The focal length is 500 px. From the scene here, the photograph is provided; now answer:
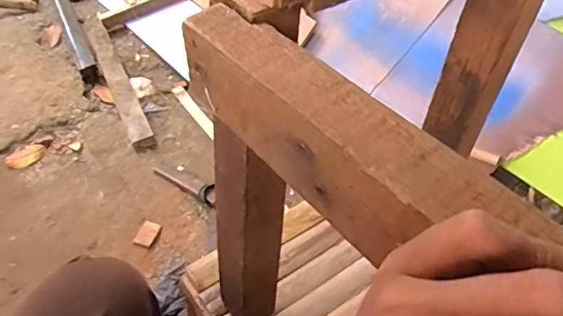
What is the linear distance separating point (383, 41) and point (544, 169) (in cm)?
50.9

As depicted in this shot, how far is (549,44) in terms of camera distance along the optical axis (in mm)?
1153

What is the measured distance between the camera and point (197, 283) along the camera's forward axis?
1.870 feet

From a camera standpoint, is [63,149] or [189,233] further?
[63,149]

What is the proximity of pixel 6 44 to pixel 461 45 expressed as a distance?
1.530m

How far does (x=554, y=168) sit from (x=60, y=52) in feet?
4.636

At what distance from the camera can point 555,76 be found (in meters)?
1.160

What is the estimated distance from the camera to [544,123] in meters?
1.177

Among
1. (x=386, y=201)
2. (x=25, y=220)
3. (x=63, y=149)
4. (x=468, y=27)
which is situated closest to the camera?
(x=386, y=201)

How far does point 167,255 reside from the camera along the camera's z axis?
1.069 meters

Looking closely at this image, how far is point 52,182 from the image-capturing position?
1199 millimetres

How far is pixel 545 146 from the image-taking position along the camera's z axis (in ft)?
3.798

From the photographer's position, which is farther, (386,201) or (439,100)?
(439,100)

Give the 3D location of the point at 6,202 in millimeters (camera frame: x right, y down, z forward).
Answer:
(-656, 109, 1141)

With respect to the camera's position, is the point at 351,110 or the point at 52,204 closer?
the point at 351,110

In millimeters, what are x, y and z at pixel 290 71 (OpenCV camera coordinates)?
(4, -44, 251)

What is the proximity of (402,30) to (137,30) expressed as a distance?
896mm

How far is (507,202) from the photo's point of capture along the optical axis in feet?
0.639

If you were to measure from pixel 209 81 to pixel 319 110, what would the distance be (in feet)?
0.312

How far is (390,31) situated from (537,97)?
40.0 cm

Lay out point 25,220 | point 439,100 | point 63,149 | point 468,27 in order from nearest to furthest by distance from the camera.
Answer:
point 468,27 → point 439,100 → point 25,220 → point 63,149

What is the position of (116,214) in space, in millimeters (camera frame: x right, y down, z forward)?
(-379, 130, 1121)

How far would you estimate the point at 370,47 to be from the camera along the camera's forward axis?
1.392m
